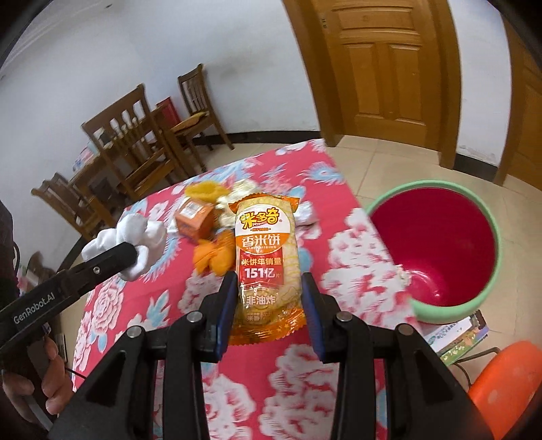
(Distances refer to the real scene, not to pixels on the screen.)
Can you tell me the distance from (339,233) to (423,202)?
0.209 m

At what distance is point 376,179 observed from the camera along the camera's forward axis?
1.071 metres

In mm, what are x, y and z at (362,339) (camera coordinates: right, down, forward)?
(33, 41, 61)

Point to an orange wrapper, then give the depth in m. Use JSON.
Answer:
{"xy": [215, 256], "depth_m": 0.256}

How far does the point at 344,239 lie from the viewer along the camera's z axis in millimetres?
242

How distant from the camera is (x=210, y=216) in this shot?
11.57 inches

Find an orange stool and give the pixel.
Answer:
(508, 379)

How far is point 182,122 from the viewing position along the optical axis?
1.655 meters

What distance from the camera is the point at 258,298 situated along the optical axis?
0.109 metres

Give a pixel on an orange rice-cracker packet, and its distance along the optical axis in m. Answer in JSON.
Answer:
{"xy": [268, 254], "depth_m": 0.119}

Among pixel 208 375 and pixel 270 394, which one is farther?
pixel 208 375

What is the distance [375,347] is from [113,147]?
4.423 feet

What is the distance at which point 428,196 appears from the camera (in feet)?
0.961

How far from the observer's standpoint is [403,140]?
1.203 m

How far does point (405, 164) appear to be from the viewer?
1.076 metres

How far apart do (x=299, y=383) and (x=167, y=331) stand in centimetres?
14.6

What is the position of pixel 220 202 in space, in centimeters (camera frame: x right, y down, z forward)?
(-6.8, -3.1, 28.5)

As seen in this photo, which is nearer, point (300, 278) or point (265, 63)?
point (300, 278)

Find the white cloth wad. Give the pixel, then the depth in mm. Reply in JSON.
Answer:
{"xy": [136, 233], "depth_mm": 138}

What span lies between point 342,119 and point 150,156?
1386 millimetres

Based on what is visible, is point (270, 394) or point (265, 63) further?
point (265, 63)
